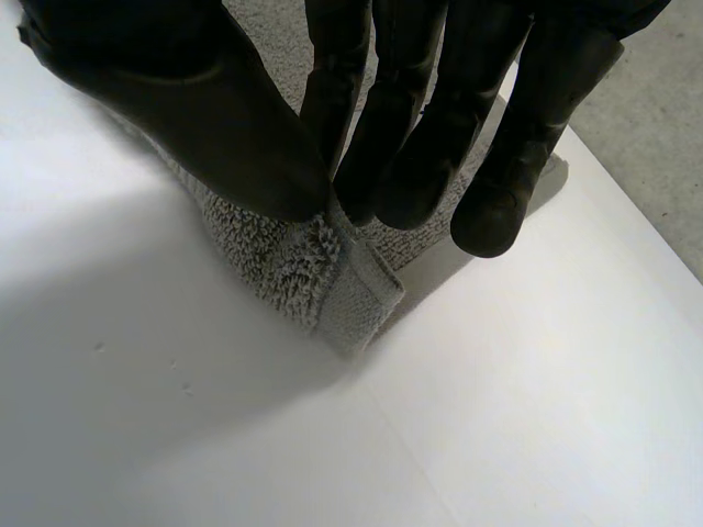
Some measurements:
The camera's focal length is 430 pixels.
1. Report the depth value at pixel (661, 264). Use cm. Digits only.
48.3
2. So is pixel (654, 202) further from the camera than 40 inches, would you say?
No.
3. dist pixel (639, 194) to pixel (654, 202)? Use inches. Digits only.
0.7
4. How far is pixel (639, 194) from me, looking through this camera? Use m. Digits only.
0.545
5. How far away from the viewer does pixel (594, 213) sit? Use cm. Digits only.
45.2
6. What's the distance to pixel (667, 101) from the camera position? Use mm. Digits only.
502
